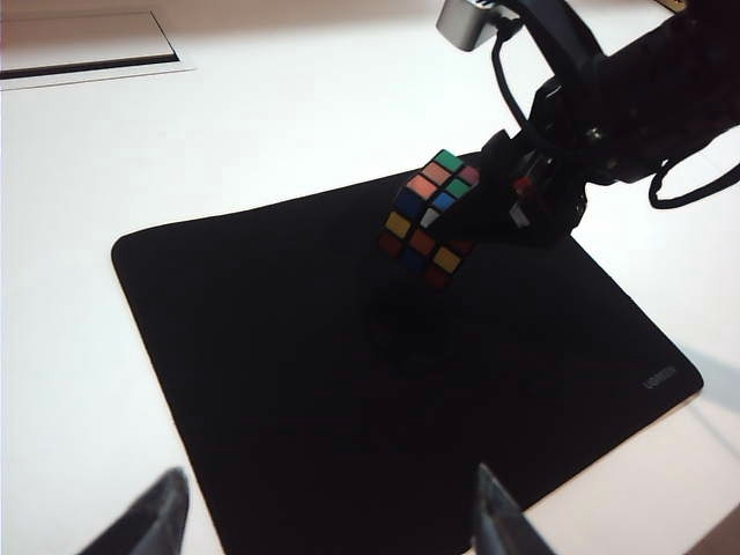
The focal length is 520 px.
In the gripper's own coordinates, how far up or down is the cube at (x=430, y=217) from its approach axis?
down: 4.9 cm
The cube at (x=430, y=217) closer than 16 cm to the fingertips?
no
